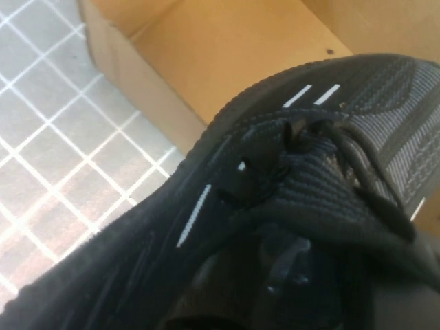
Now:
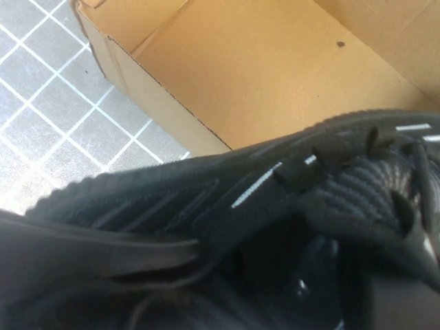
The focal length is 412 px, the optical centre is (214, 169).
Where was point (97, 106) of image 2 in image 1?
[83, 93]
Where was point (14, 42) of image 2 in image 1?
[0, 20]
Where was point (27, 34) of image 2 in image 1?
[14, 12]
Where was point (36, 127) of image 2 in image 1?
[17, 110]
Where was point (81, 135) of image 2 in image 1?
[64, 122]
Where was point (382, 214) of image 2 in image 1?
moved
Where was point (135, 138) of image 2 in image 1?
[121, 129]
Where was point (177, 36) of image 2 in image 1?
[170, 30]
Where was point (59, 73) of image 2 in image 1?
[45, 56]
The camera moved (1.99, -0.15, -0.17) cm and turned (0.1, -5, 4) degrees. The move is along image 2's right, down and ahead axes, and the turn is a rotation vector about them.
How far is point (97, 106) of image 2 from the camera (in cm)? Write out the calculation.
In image 1: (83, 93)
Lens distortion: small
Without the rotation = (83, 93) rotated by (-0.1, 5, -4) degrees = (117, 103)
Shift in x = 117 - 97 = 20 px
Pixels from centre = 117 - 214 = -97 px
Depth = (focal length * move right - pixels from centre * move ahead) / shift = (412 * 1.99 - (-97) * (-0.17)) / 20 = (819.88 - 16.49) / 20 = 803.39 / 20 = 40.2 cm
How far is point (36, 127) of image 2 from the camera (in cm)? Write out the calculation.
In image 1: (17, 110)
Lens distortion: small
Without the rotation = (17, 110) rotated by (-0.1, 5, -4) degrees = (56, 125)
Shift in x = 56 - 36 = 20 px
Pixels from centre = 56 - 214 = -158 px
Depth = (focal length * move right - pixels from centre * move ahead) / shift = (412 * 1.99 - (-158) * (-0.17)) / 20 = (819.88 - 26.86) / 20 = 793.02 / 20 = 39.7 cm
